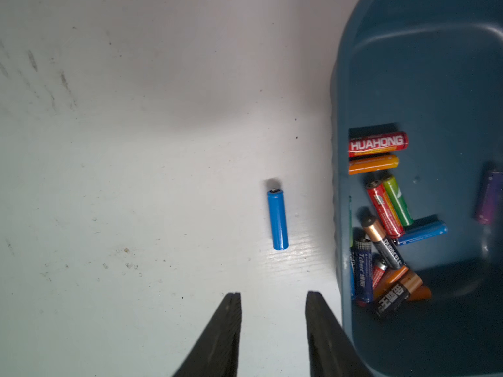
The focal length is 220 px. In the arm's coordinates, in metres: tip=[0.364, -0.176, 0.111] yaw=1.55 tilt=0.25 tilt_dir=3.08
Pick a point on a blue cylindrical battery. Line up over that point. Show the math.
Blue cylindrical battery: pixel (275, 194)
Where the gripper would land: (275, 218)
Error right in the picture ~ 0.001 m
Error up in the picture ~ 0.020 m
Picture right, in the arm's axes = (cos(yaw), sin(yaw)) = (cos(1.55), sin(1.55)) = (0.021, 1.000)
Picture up, in the arm's axes = (-sin(yaw), cos(yaw)) = (-1.000, 0.021)
Move = error right * picture right + error up * picture up = 0.001 * (0.021, 1.000) + 0.020 * (-1.000, 0.021) = (-0.020, 0.001) m
New position = tip + move = (0.364, -0.176) + (-0.020, 0.001) = (0.344, -0.175) m
Distance to move = sqrt((-0.020)**2 + 0.001**2) = 0.02002 m
Lined up already (within 0.02 m)? 0.02002 >= 0.02, so no
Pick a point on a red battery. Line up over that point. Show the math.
Red battery: pixel (380, 198)
Where the gripper would land: (275, 218)
Error right in the picture ~ 0.085 m
Error up in the picture ~ 0.018 m
Picture right, in the arm's axes = (cos(yaw), sin(yaw)) = (cos(1.55), sin(1.55)) = (0.021, 1.000)
Picture up, in the arm's axes = (-sin(yaw), cos(yaw)) = (-1.000, 0.021)
Move = error right * picture right + error up * picture up = 0.085 * (0.021, 1.000) + 0.018 * (-1.000, 0.021) = (-0.016, 0.085) m
New position = tip + move = (0.364, -0.176) + (-0.016, 0.085) = (0.348, -0.091) m
Distance to move = sqrt((-0.016)**2 + 0.085**2) = 0.086 m
Lined up already (within 0.02 m)? 0.086 >= 0.02, so no
